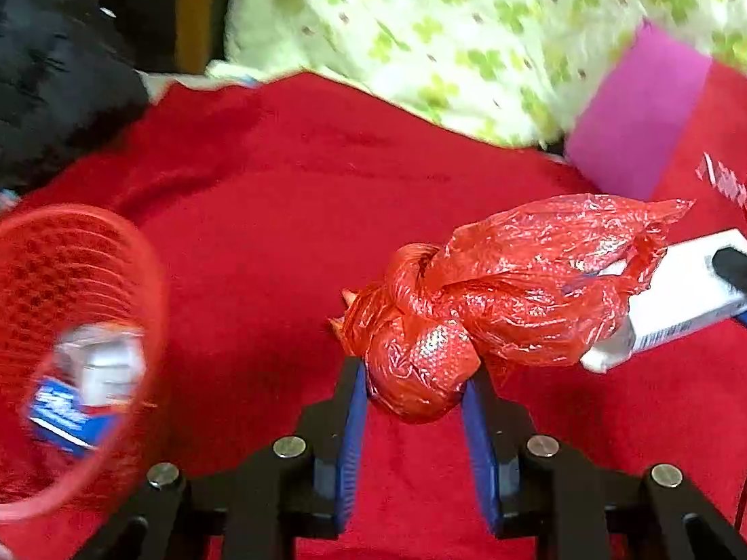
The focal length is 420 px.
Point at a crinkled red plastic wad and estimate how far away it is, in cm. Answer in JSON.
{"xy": [517, 287], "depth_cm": 11.2}
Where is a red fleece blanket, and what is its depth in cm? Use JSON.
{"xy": [275, 198], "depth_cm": 54.6}
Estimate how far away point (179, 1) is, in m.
0.729
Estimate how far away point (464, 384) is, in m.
0.109
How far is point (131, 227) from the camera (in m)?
0.242
